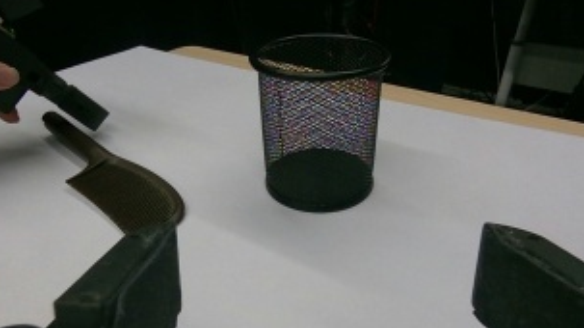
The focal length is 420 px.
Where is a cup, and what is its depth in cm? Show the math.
Position in the image: (344, 56)
Endpoints: (318, 35), (318, 211)
Apparent size = 211 - 35 = 176 px
Actual size ~ 12.6 cm
Distance from the camera = focal length * actual size / apparent size = 420 * 12.6 / 176 = 30.1 cm
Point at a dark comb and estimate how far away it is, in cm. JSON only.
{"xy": [130, 193], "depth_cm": 31.1}
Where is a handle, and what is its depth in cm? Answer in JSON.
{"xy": [76, 139], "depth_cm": 36.9}
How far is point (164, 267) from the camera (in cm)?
8.6
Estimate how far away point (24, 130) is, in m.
0.418
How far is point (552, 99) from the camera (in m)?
1.712
